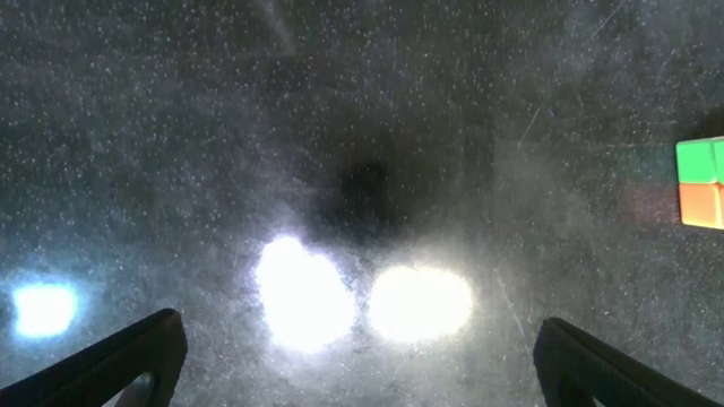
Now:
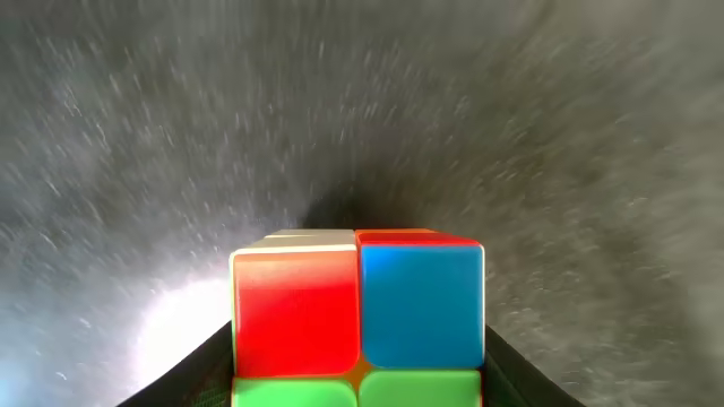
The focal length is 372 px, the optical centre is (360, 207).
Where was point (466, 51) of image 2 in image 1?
out of view
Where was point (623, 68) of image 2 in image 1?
out of view
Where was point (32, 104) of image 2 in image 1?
[552, 30]
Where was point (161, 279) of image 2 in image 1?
[613, 145]
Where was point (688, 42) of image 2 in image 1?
out of view
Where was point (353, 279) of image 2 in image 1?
out of view
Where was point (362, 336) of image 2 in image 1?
moved
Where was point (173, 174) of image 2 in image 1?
[629, 83]
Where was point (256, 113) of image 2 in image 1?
[685, 50]
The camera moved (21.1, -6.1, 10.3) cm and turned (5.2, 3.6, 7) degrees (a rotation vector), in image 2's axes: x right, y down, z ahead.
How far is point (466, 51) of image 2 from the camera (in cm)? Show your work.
Match in image 1: out of view, so can't triangulate
Depth by eye ≈ 14.7 cm
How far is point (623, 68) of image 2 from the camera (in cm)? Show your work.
Match in image 1: out of view, so can't triangulate
Depth by eye ≈ 15.0 cm
